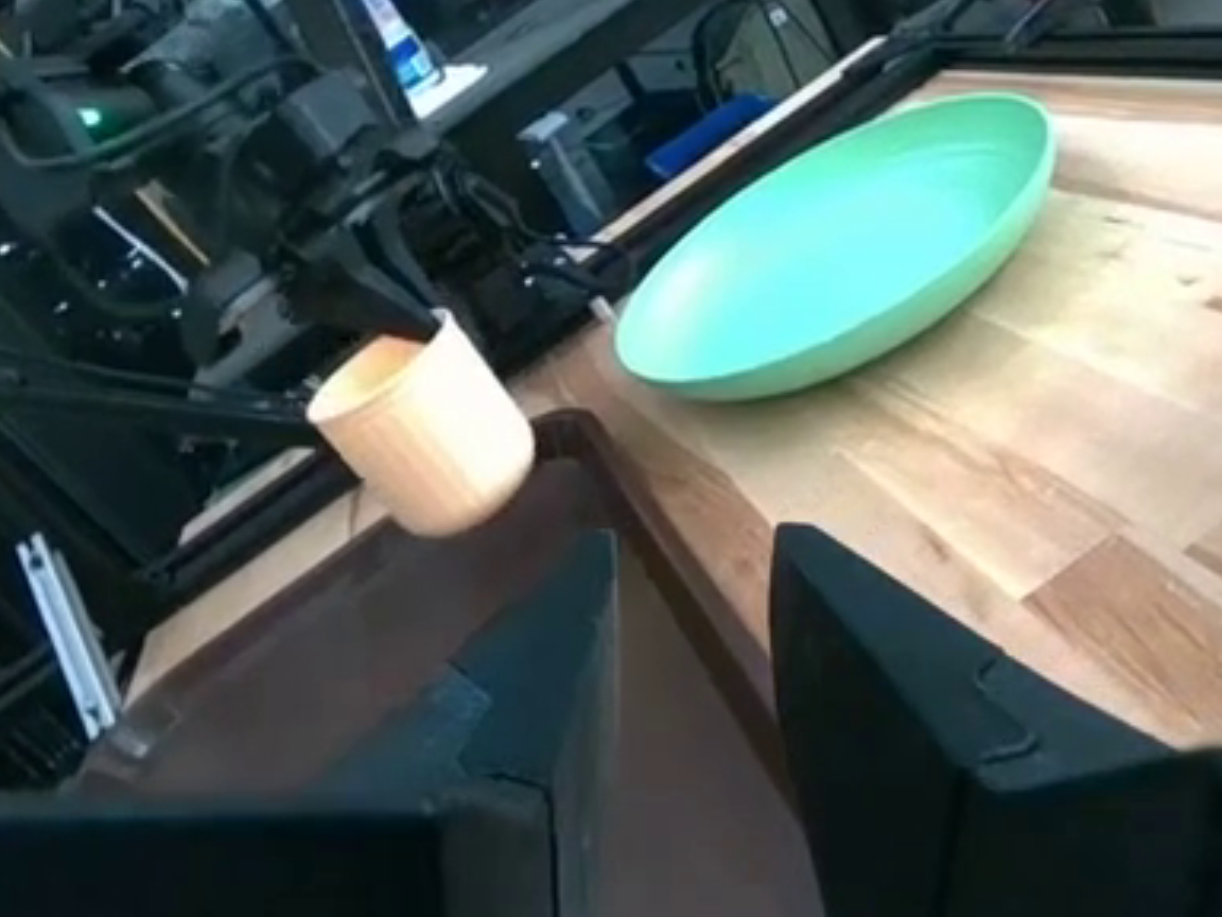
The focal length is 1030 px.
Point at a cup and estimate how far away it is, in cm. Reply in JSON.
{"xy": [418, 418], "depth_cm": 48.1}
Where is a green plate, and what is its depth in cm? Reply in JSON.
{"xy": [863, 240], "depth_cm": 59.7}
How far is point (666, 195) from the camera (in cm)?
85.7
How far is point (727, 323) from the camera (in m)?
0.604
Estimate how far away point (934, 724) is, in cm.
6.4
